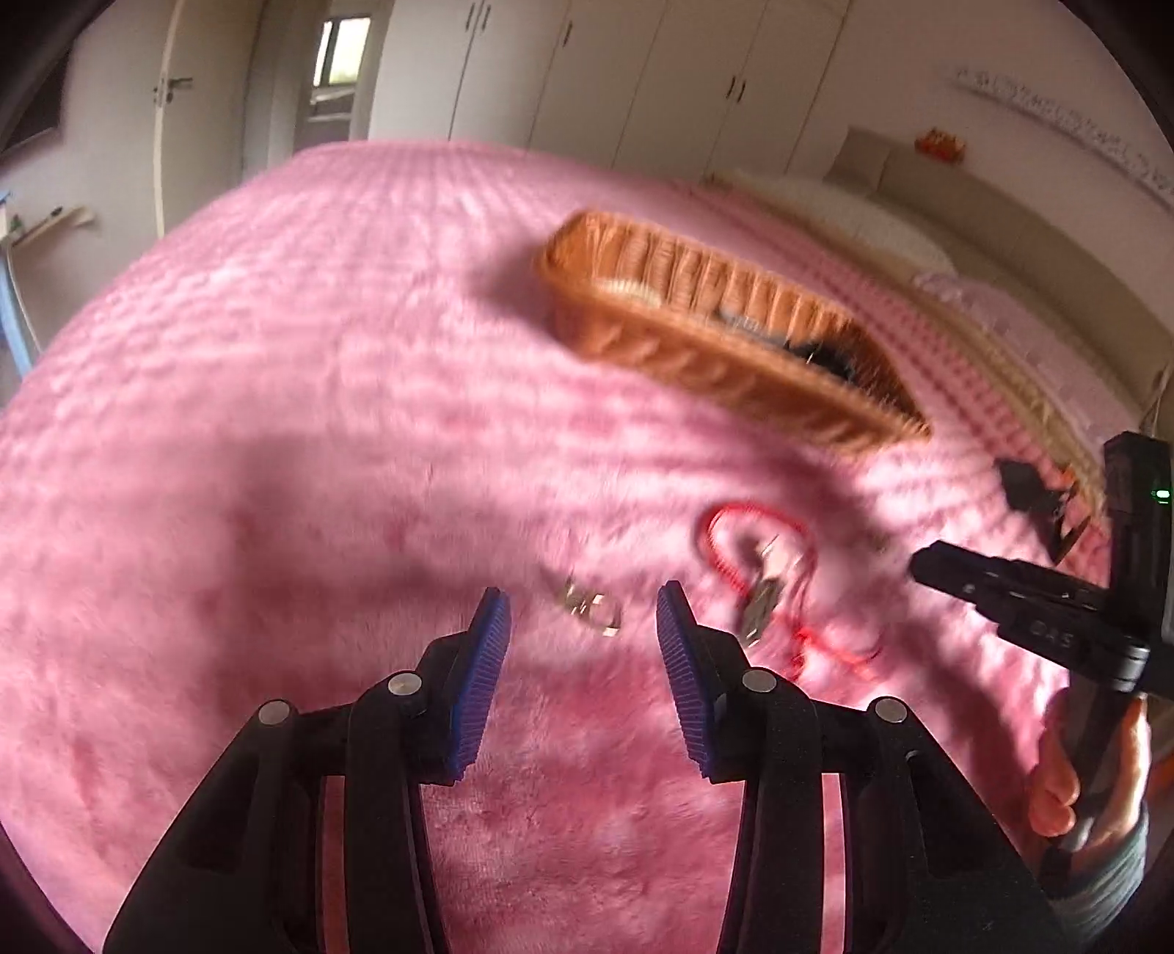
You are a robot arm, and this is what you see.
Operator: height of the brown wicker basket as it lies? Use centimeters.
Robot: It stands 5.6cm high.
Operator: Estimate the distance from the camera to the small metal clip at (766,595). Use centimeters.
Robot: Maybe 17.9cm.
